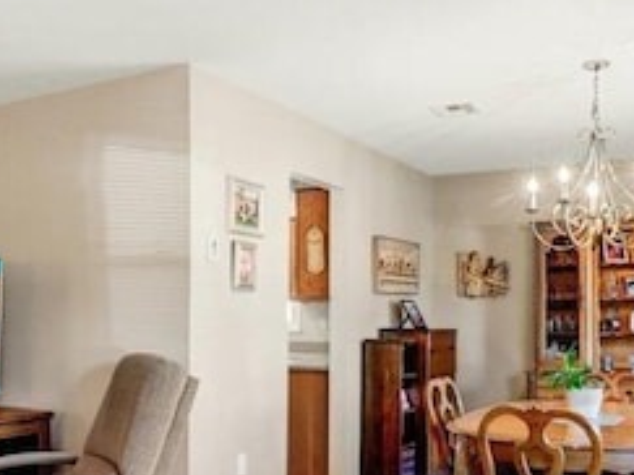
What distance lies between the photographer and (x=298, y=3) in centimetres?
321

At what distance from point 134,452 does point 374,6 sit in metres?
2.05

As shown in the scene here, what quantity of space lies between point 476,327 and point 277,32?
151 inches

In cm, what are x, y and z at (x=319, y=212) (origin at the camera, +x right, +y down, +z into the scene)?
(0, -15, 543)

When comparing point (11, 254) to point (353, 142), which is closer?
point (11, 254)

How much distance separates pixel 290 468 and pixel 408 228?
2111 millimetres

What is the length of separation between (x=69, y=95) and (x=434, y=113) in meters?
2.11

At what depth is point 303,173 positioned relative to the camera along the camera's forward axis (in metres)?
4.93

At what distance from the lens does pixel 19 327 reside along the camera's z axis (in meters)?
4.30

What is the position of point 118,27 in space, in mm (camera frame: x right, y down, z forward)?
(-849, -875, 3407)

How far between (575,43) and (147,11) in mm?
1865

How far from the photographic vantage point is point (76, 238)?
4.14 meters

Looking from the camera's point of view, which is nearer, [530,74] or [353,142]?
[530,74]

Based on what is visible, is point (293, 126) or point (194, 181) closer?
point (194, 181)

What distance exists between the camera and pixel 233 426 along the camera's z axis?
13.4ft

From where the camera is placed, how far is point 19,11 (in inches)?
127

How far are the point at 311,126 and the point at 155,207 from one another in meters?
1.42

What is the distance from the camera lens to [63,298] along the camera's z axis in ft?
13.6

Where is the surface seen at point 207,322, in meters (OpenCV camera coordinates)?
(-0.56, 0.44, 3.95)

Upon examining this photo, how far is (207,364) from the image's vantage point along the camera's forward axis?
12.9ft

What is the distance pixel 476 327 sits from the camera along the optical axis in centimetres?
664
